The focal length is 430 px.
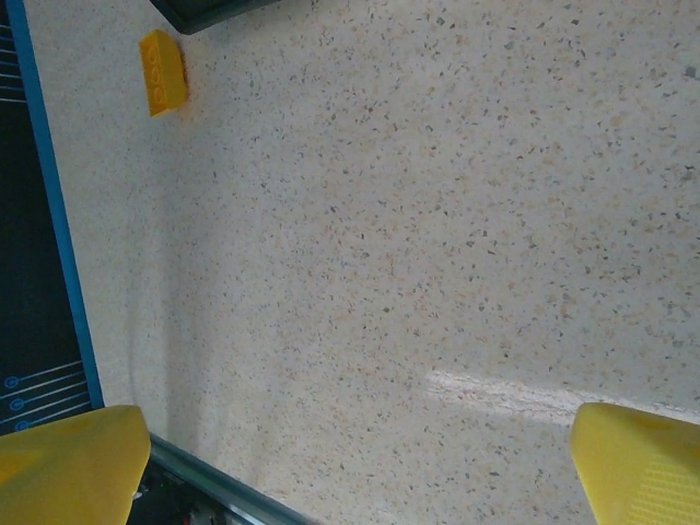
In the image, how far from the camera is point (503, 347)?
223mm

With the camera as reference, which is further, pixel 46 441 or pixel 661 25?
pixel 661 25

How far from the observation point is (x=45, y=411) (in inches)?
27.16

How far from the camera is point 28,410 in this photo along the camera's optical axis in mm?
674

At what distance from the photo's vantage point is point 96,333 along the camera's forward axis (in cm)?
62.3

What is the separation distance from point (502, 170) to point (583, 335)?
0.283 ft

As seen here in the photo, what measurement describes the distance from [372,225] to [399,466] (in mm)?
161

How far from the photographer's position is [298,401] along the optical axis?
34.3cm

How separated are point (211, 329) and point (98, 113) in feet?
0.974

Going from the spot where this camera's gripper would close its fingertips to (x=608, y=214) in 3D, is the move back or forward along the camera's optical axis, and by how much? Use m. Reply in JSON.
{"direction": "forward", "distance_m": 0.089}

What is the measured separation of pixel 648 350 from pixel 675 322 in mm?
16

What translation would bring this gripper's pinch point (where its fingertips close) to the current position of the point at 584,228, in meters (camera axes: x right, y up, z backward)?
(0.102, 0.052, -0.096)

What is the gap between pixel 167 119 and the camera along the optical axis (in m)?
0.395

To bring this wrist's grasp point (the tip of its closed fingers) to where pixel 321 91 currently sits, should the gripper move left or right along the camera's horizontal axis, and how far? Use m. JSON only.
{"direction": "left", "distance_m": 0.021}

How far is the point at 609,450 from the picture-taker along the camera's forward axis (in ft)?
0.263

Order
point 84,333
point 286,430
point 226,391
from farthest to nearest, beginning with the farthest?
point 84,333
point 226,391
point 286,430

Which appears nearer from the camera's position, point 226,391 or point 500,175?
point 500,175

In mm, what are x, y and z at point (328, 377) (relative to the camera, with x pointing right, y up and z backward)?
(-17, -81, -314)

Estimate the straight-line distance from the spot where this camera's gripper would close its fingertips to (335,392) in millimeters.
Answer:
226

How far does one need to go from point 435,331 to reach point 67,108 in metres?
0.567

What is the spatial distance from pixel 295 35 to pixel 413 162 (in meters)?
0.124

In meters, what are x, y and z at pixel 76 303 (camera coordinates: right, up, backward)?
(-0.463, -0.062, -0.713)

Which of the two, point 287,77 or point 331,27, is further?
point 287,77

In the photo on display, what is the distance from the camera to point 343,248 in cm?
28.3

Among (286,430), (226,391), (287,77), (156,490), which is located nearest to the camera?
(287,77)

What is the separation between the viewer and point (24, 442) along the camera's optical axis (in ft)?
0.240

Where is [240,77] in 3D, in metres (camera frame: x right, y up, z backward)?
(-0.084, 0.143, -0.320)
